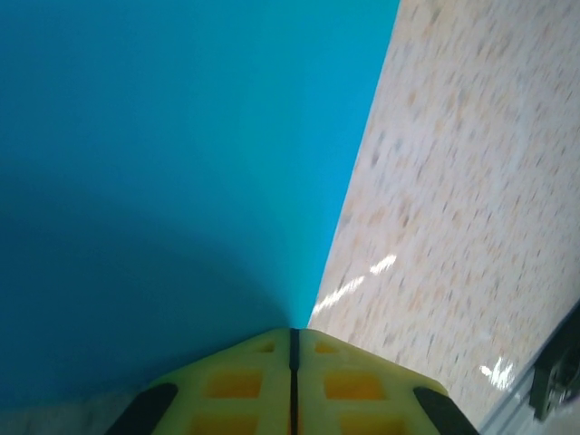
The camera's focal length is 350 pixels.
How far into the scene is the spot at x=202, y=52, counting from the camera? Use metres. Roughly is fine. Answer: About 0.06 m.
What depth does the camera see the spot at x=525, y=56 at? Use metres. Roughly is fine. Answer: 0.13 m from the camera.
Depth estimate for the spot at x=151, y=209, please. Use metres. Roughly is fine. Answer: Approximately 0.06 m.
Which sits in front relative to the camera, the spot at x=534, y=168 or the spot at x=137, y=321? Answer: That's the spot at x=137, y=321.
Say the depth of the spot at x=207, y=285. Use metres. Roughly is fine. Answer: That's 0.07 m.
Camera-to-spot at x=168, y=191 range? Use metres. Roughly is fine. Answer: Depth: 0.06 m.
